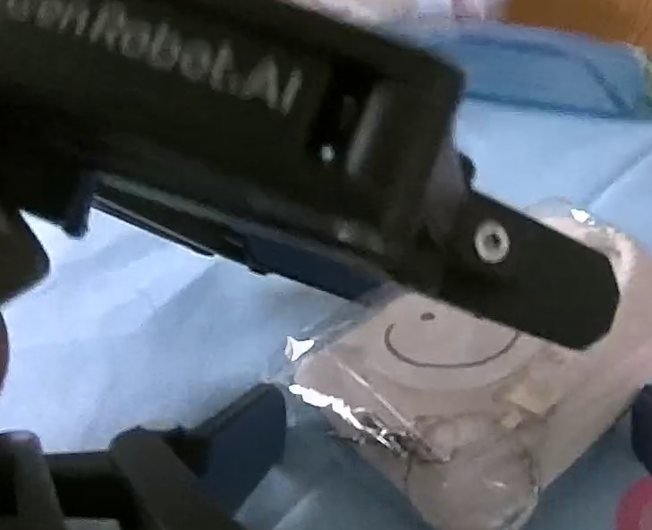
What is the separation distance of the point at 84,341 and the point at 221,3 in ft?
0.47

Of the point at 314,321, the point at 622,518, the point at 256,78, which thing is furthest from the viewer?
the point at 314,321

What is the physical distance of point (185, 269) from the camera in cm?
21.1

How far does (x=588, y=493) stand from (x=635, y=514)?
0.037 ft

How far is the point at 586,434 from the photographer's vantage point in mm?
133

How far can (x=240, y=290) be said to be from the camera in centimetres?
20.1

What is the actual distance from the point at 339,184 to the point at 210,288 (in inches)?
5.51

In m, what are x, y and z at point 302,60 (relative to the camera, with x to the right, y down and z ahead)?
(-0.003, -0.021, 0.066)

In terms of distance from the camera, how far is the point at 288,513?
134 millimetres

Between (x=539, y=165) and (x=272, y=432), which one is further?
(x=539, y=165)

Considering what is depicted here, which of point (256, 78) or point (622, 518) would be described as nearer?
point (256, 78)

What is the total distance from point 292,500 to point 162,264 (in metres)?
0.10

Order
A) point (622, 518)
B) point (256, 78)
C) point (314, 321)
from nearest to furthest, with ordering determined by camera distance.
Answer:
1. point (256, 78)
2. point (622, 518)
3. point (314, 321)

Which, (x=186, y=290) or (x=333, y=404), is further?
(x=186, y=290)

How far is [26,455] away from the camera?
3.28 inches

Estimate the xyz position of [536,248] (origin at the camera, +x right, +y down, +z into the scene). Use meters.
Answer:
(0.029, -0.002, 0.090)

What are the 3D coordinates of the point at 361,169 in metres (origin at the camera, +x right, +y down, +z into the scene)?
(0.004, -0.010, 0.070)

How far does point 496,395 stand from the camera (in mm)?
138

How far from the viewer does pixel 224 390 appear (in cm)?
16.7

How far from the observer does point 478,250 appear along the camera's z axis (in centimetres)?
8.7

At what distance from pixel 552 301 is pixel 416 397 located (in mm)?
54

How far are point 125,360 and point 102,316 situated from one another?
0.90 inches

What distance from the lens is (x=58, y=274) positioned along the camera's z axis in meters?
0.21
